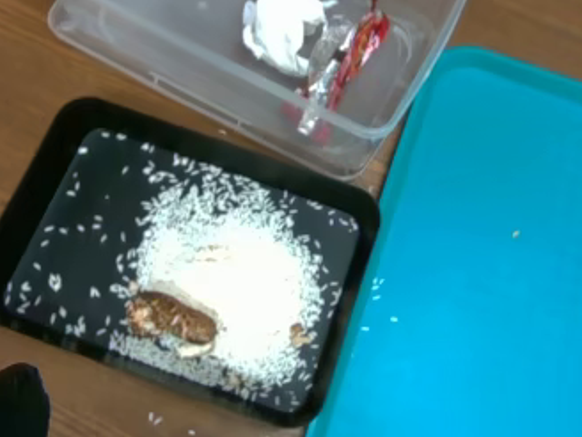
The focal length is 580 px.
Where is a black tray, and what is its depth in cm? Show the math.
Location: (93, 121)
Opposite edges: (9, 201), (348, 316)
Size in the image = √((348 - 9)² + (316 - 201)²) = 358 px
Real size ≈ 28.0 cm
Distance from the camera = focal length · real size / size in the image = 580 · 28.0 / 358 = 45.4 cm
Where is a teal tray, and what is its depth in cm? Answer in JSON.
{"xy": [549, 274], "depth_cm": 48.1}
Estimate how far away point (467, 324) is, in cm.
46.1
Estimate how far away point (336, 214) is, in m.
0.478
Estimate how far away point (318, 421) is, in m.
0.424
